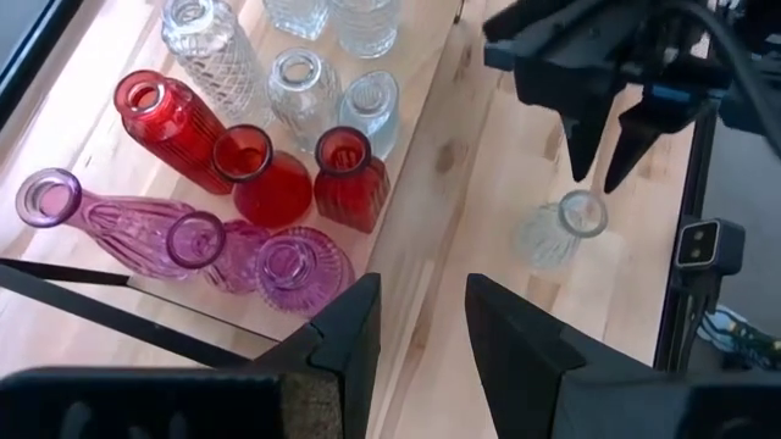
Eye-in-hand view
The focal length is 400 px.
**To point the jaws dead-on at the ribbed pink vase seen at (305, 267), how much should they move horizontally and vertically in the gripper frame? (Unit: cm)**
It's 6.3 cm left and 5.1 cm down.

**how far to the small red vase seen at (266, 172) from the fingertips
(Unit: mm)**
199 mm away.

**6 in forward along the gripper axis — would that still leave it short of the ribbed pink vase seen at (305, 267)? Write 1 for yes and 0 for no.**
0

